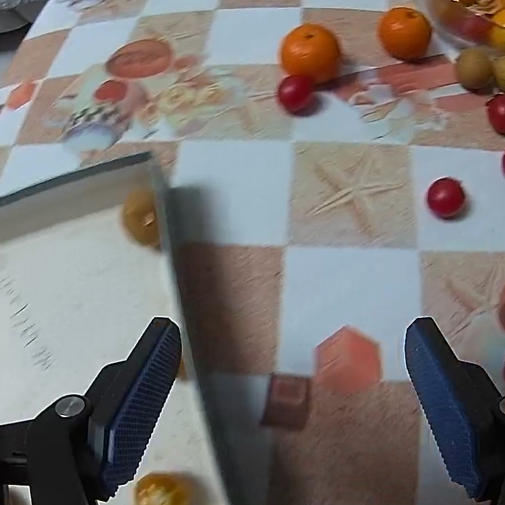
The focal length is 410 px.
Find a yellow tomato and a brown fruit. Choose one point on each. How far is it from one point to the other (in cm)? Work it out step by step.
Yellow tomato: pixel (161, 495), depth: about 13.1 cm
Brown fruit: pixel (140, 217), depth: about 18.6 cm
Offset across the image: about 11.2 cm
Depth offset = 18.6 - 13.1 = 5.5 cm
Straight-line distance = sqrt(offset across the image^2 + depth offset^2) = sqrt(11.2^2 + 5.5^2) = 12.5 cm
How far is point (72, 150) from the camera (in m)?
0.237
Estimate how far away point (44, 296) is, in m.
0.190
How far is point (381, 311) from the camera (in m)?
0.187
